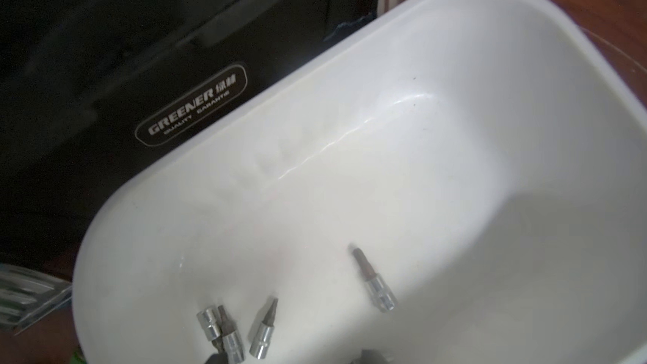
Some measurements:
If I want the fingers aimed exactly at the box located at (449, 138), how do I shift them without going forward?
4.0in right, 2.1in up
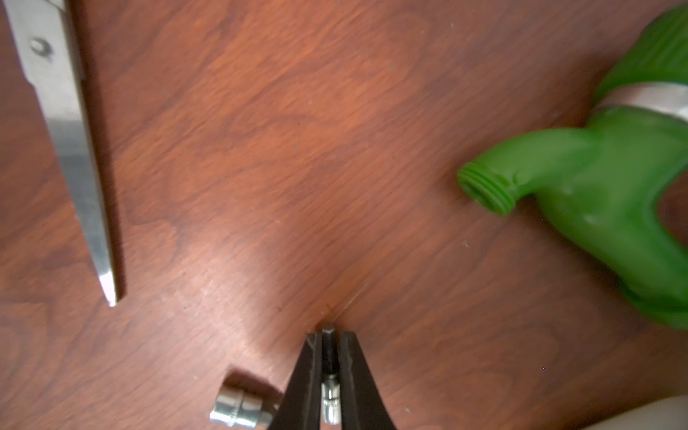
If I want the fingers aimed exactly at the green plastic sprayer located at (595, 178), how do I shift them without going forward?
3.2in right, 2.5in up
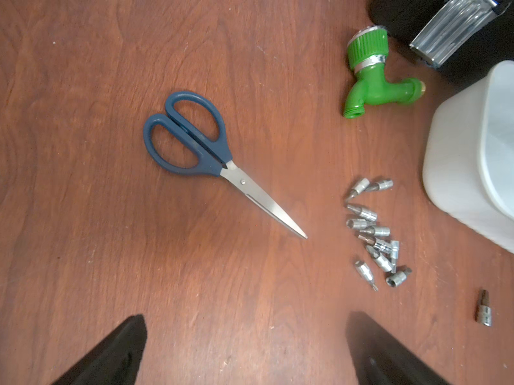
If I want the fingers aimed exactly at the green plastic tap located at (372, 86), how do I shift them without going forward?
5.1in right, 3.3in up
